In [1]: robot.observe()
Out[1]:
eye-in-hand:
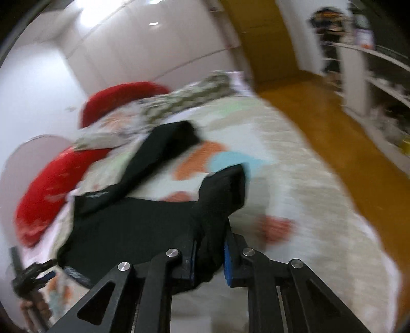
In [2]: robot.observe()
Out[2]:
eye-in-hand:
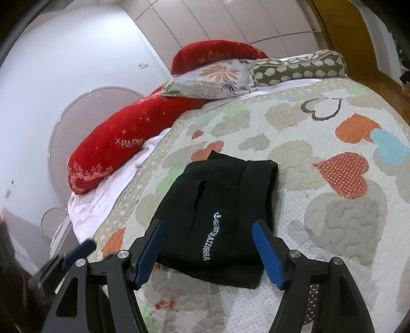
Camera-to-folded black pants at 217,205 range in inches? About 8.0 inches from the camera.
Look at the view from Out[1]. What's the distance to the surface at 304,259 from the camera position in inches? 4.9 inches from the camera.
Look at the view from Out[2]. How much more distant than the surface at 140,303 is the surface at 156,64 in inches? The surface at 156,64 is 63.7 inches farther back.
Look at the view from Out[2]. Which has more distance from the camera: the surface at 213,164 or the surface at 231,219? Probably the surface at 213,164.
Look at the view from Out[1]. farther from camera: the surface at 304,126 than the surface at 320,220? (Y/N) Y
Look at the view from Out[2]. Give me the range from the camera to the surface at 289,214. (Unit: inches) The surface at 289,214 sits about 7.1 inches away.
